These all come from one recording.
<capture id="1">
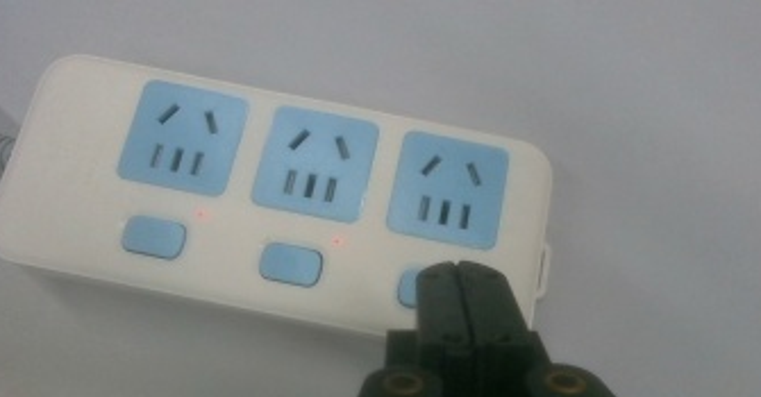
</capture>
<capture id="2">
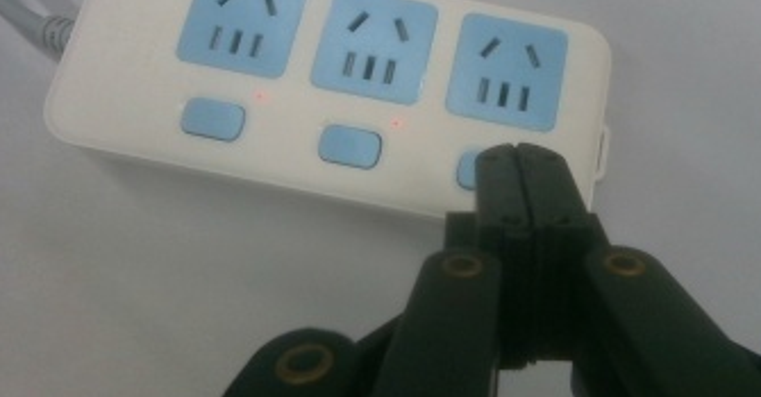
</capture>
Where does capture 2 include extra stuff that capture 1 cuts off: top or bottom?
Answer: bottom
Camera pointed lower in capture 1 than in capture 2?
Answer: no
